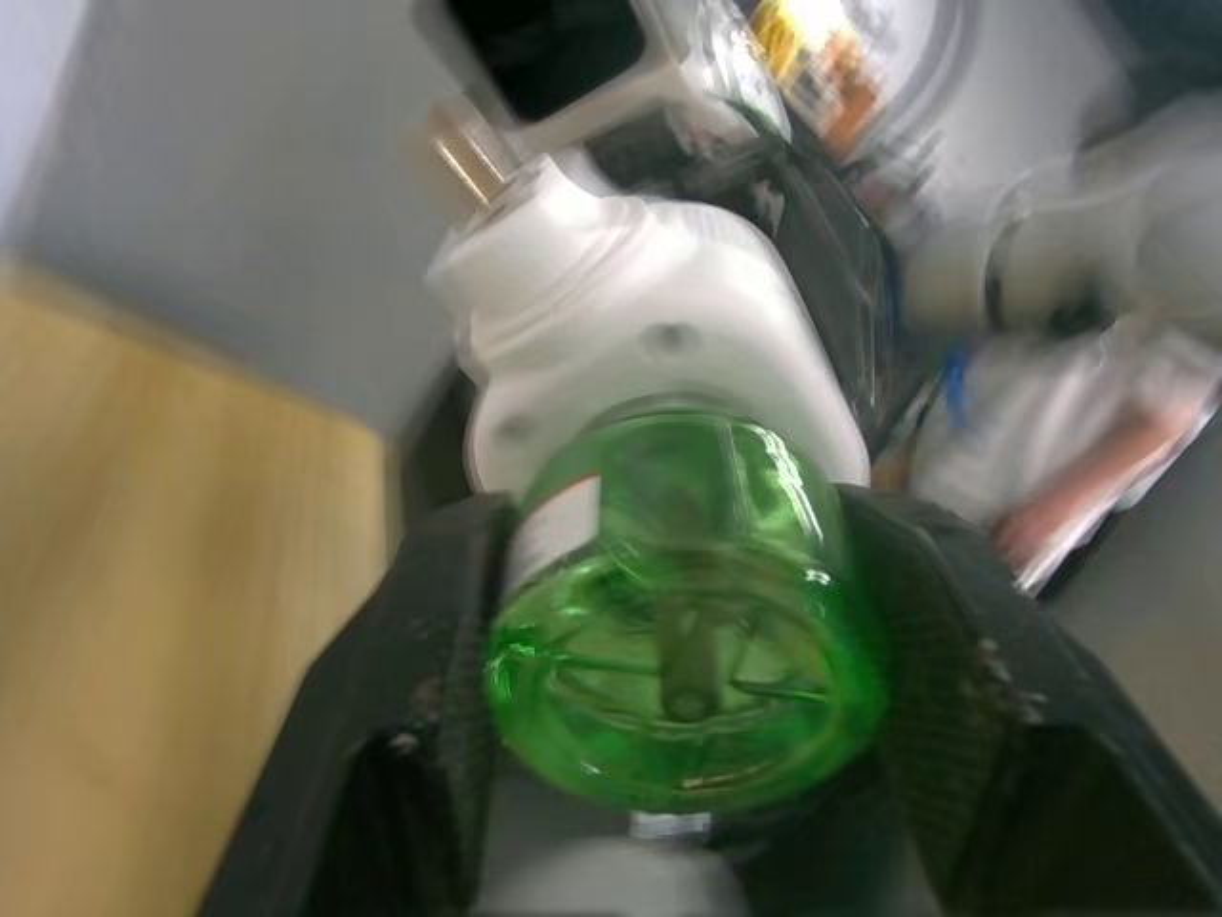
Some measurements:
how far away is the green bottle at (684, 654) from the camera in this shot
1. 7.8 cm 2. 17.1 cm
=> 1
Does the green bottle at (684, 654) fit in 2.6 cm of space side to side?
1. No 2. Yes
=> 1
